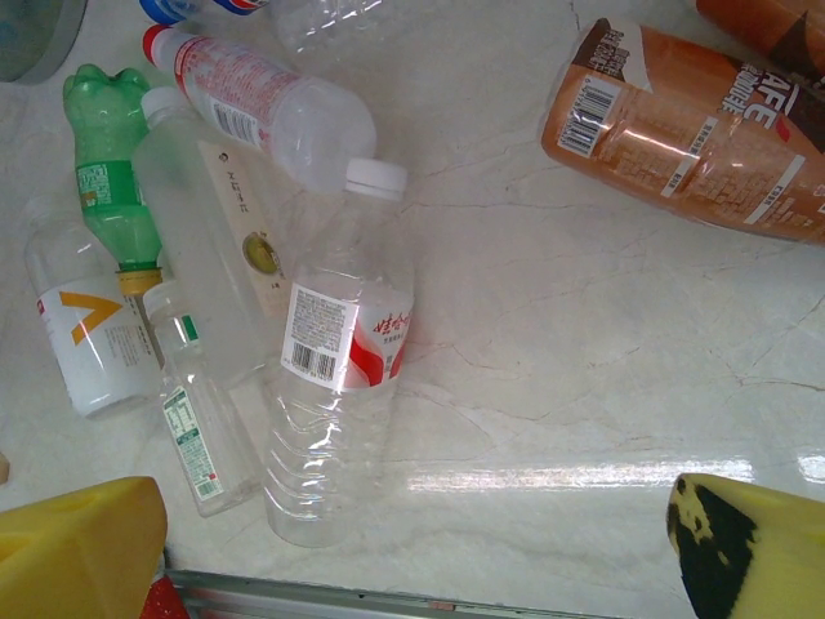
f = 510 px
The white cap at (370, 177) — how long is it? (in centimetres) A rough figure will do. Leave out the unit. 3
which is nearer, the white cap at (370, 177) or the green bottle white cap
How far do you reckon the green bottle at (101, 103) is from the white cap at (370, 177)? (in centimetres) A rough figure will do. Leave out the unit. 22
